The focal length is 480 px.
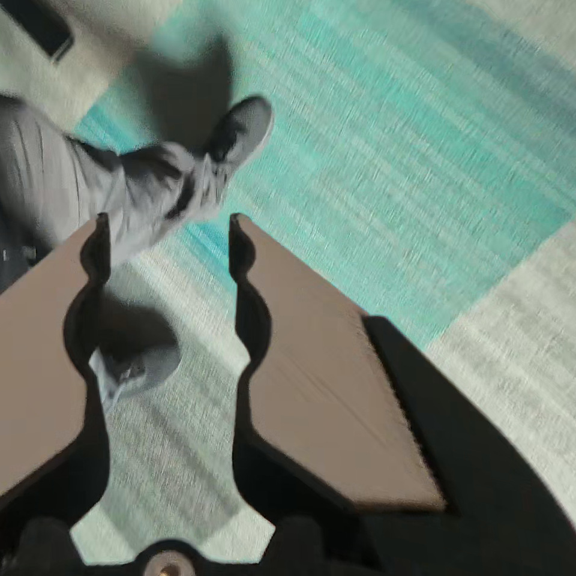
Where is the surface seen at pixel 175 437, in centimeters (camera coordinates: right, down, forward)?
(-26.8, 33.7, 107.5)

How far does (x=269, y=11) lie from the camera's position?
1079 mm

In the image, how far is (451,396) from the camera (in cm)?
8.8

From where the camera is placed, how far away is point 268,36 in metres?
1.08

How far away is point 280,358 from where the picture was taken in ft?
0.29

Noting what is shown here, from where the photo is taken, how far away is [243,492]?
0.260 feet

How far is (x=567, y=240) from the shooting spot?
40.93 inches

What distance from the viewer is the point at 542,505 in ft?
0.24

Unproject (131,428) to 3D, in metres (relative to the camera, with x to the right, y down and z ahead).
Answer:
(-0.376, 0.328, 1.081)

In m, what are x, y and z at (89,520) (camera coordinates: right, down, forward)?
(-0.479, 0.551, 1.083)

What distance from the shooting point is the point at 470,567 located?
6.5 centimetres

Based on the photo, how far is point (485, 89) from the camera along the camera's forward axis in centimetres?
105.3
